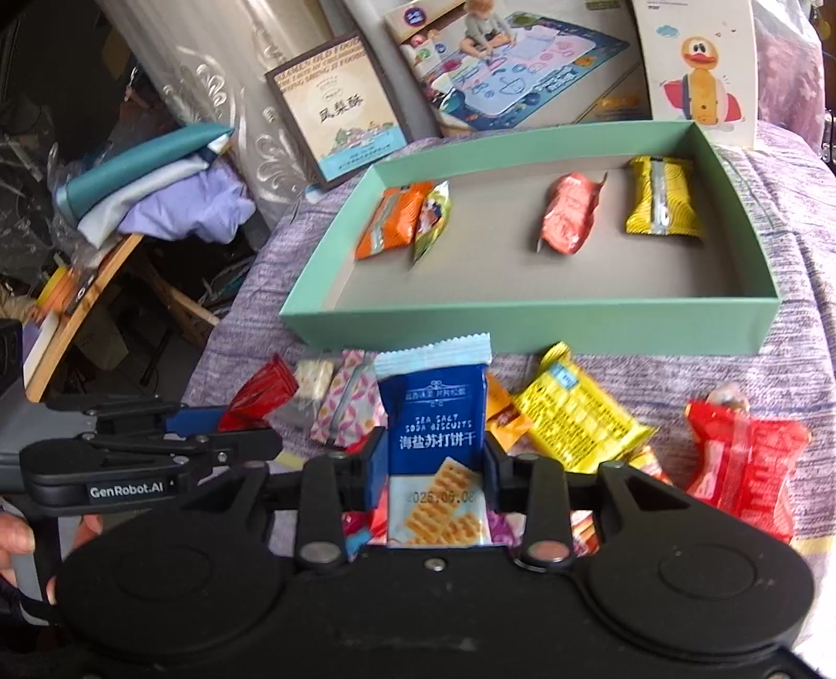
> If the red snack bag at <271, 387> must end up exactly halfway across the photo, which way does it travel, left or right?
right
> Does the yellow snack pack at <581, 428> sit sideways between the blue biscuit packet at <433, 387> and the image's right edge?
yes
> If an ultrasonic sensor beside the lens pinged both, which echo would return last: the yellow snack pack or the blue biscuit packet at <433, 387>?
the yellow snack pack
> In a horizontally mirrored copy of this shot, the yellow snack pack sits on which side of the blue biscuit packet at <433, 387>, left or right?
left
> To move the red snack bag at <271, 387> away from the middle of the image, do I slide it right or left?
left
